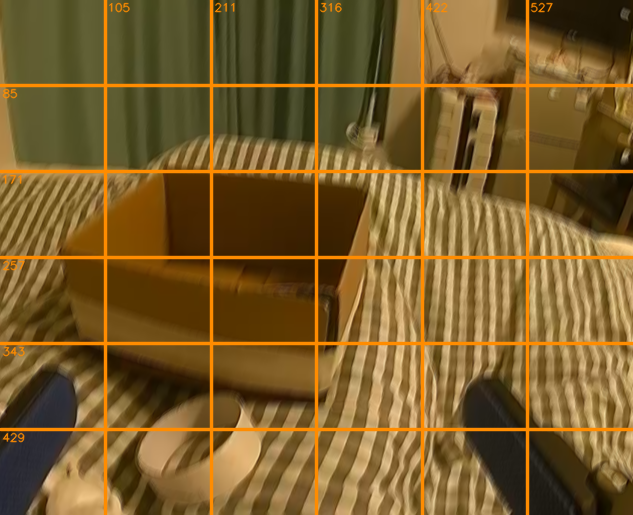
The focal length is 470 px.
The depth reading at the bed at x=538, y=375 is 0.431 m.
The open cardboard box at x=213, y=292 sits 0.305 m from the camera.
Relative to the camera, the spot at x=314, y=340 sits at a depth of 0.307 m.
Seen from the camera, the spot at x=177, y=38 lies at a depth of 1.745 m.
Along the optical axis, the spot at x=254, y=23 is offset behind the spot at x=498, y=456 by 2.139 m.
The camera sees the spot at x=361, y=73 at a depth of 2.315 m.
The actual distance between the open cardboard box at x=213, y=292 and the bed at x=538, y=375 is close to 0.338 m.
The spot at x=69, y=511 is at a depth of 0.205 m.
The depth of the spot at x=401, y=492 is 0.285 m.
